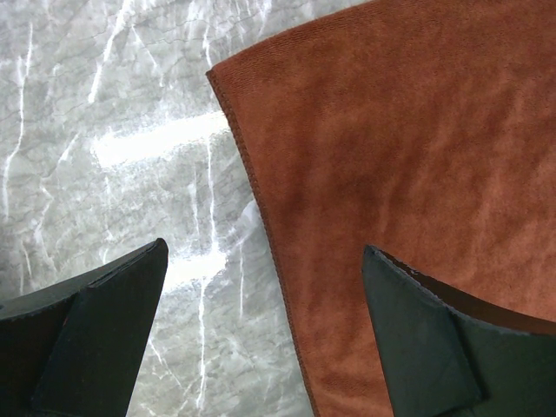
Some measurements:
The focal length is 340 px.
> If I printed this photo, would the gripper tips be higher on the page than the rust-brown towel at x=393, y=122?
No.
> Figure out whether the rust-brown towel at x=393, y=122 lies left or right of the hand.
It's right for the rust-brown towel at x=393, y=122.
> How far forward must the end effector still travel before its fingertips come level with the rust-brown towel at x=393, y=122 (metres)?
Around 0.116 m to go.
